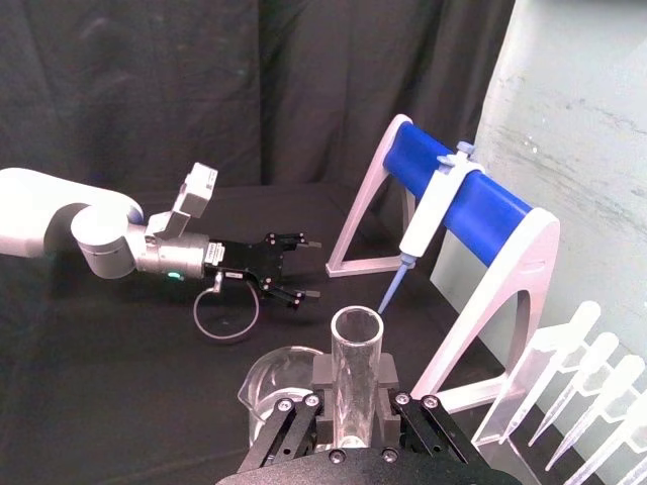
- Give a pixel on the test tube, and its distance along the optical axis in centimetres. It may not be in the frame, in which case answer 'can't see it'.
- <355, 370>, 13.2 cm
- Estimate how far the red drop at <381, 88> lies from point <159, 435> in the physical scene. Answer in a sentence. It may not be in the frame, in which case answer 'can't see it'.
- can't see it
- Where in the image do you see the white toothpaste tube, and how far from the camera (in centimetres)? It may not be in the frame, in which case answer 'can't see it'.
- can't see it
